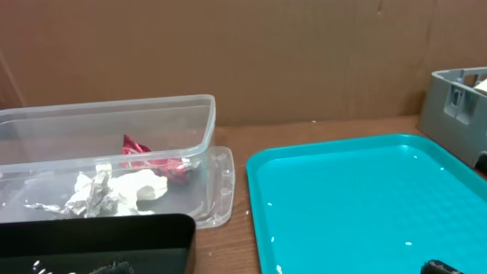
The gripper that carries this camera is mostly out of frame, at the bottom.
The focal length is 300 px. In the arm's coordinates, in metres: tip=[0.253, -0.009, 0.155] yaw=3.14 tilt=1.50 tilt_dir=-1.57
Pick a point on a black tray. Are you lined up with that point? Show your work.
Black tray: pixel (75, 246)
Where the gripper would land if lowered straight down: below the image
Offset right in the image ≈ -0.220 m
Offset up in the image ≈ 0.170 m
Image right, in the arm's axes = (cos(yaw), sin(yaw)) = (cos(3.14), sin(3.14)) = (-1.000, 0.002)
Image up, in the arm's axes = (-sin(yaw), cos(yaw)) = (-0.002, -1.000)
Move = offset right × image right + offset up × image up = -0.220 × (-1.000, 0.002) + 0.170 × (-0.002, -1.000) = (0.220, -0.170) m
Goal = tip + move = (0.253, -0.009) + (0.220, -0.170) = (0.473, -0.179) m
Length of the move = √(0.220² + (-0.170)²) = 0.278 m
Lined up (within 0.02 m)? 0.278 ≥ 0.02, so no
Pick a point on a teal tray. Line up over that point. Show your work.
Teal tray: pixel (372, 205)
Where the gripper would land if lowered straight down: below the image
Offset right in the image ≈ 0.114 m
Offset up in the image ≈ 0.232 m
Image right, in the arm's axes = (cos(yaw), sin(yaw)) = (cos(3.14), sin(3.14)) = (-1.000, 0.002)
Image up, in the arm's axes = (-sin(yaw), cos(yaw)) = (-0.002, -1.000)
Move = offset right × image right + offset up × image up = 0.114 × (-1.000, 0.002) + 0.232 × (-0.002, -1.000) = (-0.114, -0.232) m
Goal = tip + move = (0.253, -0.009) + (-0.114, -0.232) = (0.139, -0.241) m
Length of the move = √((-0.114)² + (-0.232)²) = 0.258 m
Lined up to begin with (within 0.02 m)? 0.258 ≥ 0.02, so no
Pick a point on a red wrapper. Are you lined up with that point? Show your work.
Red wrapper: pixel (170, 168)
Where the gripper would land if lowered straight down: below the image
Offset right in the image ≈ -0.110 m
Offset up in the image ≈ 0.201 m
Image right, in the arm's axes = (cos(yaw), sin(yaw)) = (cos(3.14), sin(3.14)) = (-1.000, 0.002)
Image up, in the arm's axes = (-sin(yaw), cos(yaw)) = (-0.002, -1.000)
Move = offset right × image right + offset up × image up = -0.110 × (-1.000, 0.002) + 0.201 × (-0.002, -1.000) = (0.110, -0.201) m
Goal = tip + move = (0.253, -0.009) + (0.110, -0.201) = (0.363, -0.210) m
Length of the move = √(0.110² + (-0.201)²) = 0.229 m
Lined up (within 0.02 m)? 0.229 ≥ 0.02, so no
